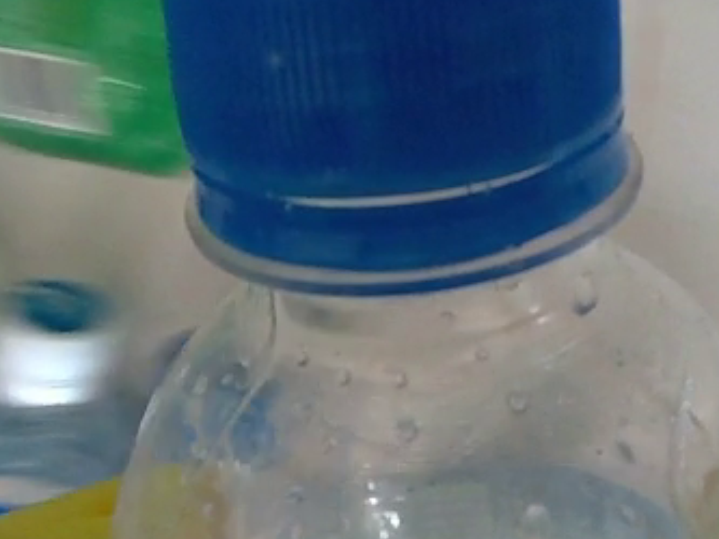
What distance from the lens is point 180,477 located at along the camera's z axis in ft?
0.256

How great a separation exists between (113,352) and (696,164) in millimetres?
161

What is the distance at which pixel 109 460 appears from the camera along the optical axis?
24.6 centimetres

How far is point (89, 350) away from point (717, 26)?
0.174 meters

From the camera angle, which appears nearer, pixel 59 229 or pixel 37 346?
pixel 37 346

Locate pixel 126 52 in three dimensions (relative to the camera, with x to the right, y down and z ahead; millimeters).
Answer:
(-47, -44, 175)

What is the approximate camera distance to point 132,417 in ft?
0.849

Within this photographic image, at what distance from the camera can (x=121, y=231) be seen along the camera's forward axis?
25.9 centimetres

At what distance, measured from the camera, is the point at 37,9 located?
181 millimetres

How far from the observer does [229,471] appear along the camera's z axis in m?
0.075

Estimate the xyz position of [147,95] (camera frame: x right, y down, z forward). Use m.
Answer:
(-0.043, -0.036, 0.177)

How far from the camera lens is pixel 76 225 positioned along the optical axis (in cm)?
26.5

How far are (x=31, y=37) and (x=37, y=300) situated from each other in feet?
0.253

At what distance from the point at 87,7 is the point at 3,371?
10.2cm

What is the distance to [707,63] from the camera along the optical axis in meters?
0.181

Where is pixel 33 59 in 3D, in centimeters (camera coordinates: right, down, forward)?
(-6.8, -4.4, 18.3)

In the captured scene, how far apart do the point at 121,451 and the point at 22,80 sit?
0.111 m

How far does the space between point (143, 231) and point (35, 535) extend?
18.4cm

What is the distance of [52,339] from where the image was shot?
22.5 centimetres
